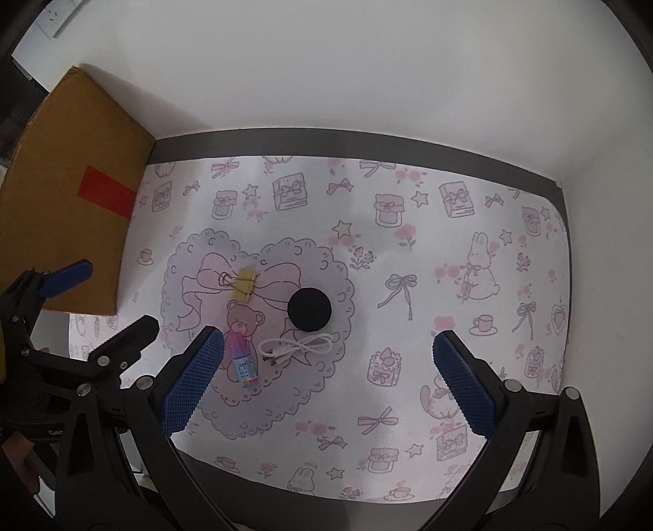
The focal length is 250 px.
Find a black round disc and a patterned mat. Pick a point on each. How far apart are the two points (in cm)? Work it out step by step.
Black round disc: pixel (308, 309), depth ≈ 22.1 cm
Patterned mat: pixel (449, 253), depth ≈ 22.5 cm
Difference across the image ≈ 14.4 cm
Depth difference = 22.5 - 22.1 = 0.4 cm
Straight-line distance = √(difference across the image² + depth difference²) = √(14.4² + 0.4²) = 14.4 cm
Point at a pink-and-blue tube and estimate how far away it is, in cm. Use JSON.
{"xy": [242, 360], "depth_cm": 20.8}
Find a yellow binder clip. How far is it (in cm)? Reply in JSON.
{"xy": [244, 283], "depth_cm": 23.4}
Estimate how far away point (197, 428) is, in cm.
21.0
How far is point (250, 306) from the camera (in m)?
0.233
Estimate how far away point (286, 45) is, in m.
0.154
